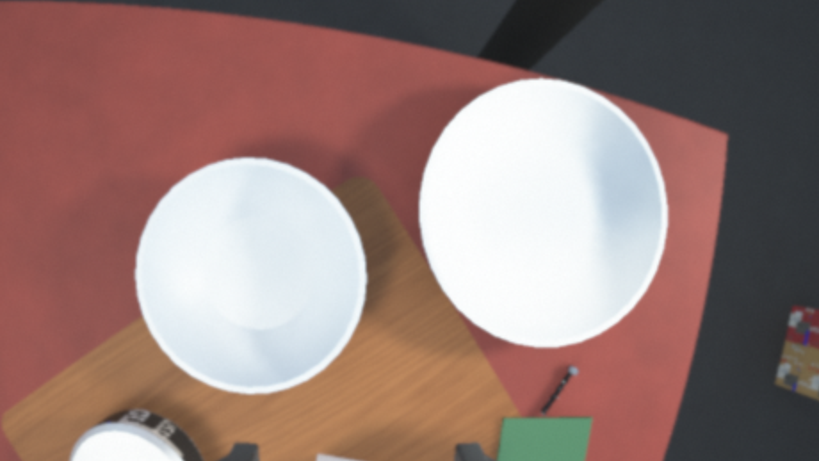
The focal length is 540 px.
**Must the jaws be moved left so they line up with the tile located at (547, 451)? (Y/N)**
N

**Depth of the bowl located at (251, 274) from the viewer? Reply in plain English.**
It's roughly 30.6 centimeters from the lens.

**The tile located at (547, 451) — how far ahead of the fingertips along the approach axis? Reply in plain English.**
14.1 centimeters ahead.

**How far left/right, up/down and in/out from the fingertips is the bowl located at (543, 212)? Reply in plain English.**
Head 11.0 centimeters to the right, 7.7 centimeters up and 14.7 centimeters forward.

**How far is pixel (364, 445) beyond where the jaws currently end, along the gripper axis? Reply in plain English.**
Estimated 14.4 centimeters.

